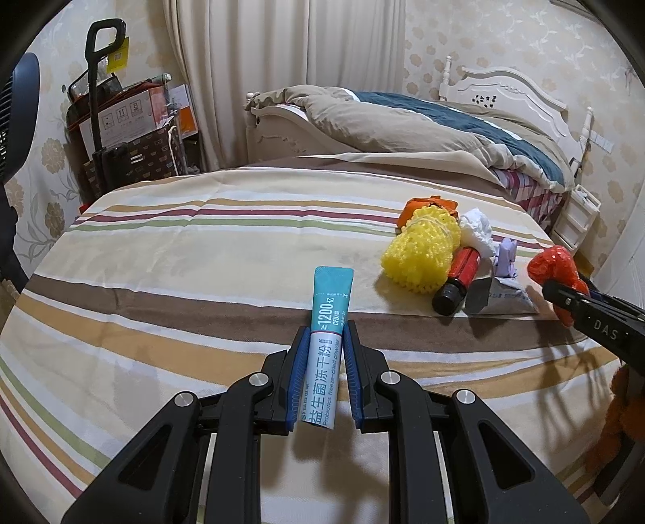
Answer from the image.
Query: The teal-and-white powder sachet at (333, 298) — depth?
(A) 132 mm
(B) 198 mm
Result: (A)
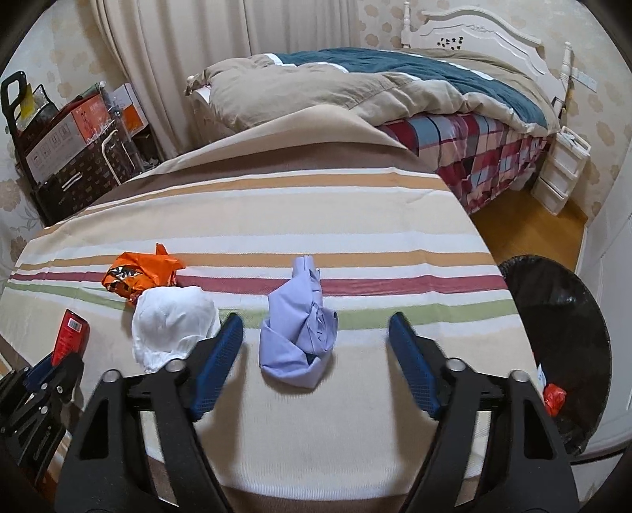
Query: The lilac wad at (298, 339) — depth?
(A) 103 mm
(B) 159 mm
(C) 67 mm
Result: (A)
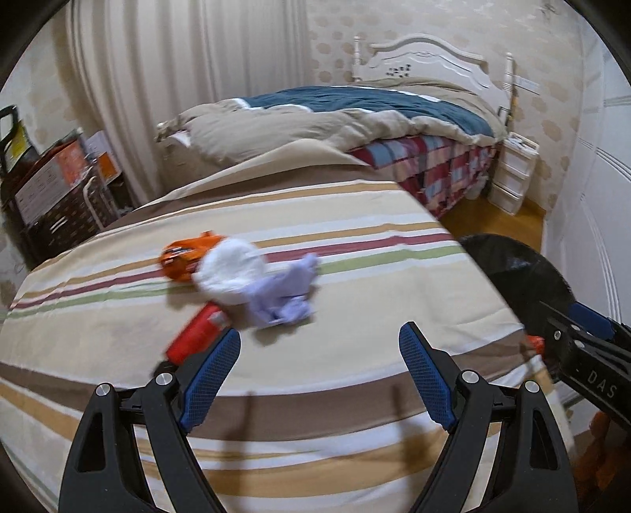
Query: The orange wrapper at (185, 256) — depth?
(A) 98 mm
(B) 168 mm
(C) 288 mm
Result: (B)
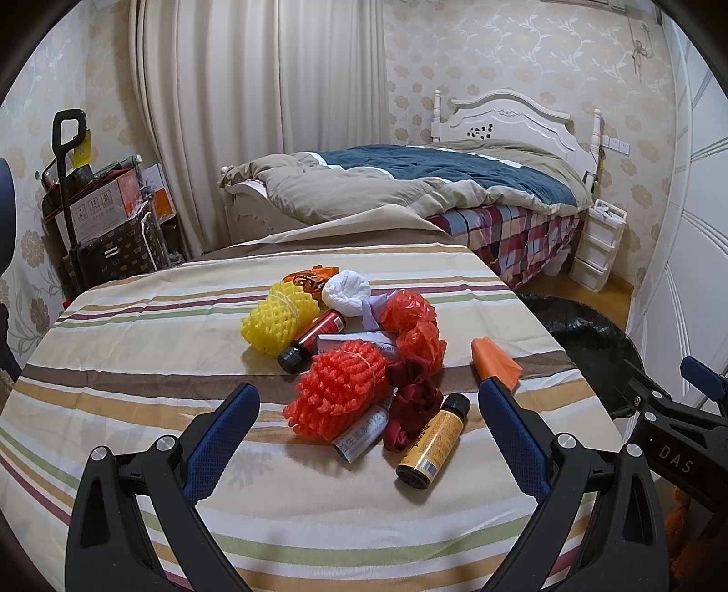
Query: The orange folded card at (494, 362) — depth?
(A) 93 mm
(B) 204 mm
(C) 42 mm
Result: (B)
